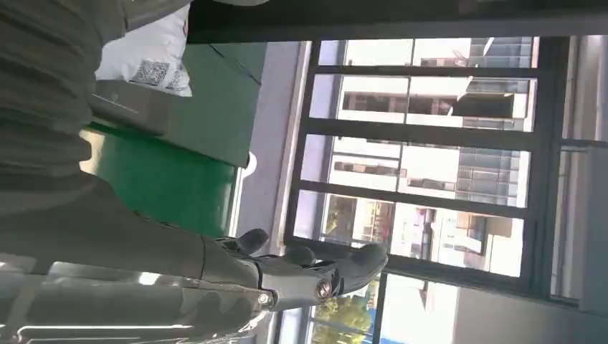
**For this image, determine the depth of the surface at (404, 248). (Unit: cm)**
It's roughly 223.1 centimeters from the lens.

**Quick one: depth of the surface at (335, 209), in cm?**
244.3 centimeters or so.

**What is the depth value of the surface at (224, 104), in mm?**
Approximately 644 millimeters.

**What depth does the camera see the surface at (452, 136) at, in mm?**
About 2168 millimeters.

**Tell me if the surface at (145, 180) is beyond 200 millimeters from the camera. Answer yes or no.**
Yes.

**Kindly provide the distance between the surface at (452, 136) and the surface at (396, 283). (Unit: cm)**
It comes to 110.8 centimeters.

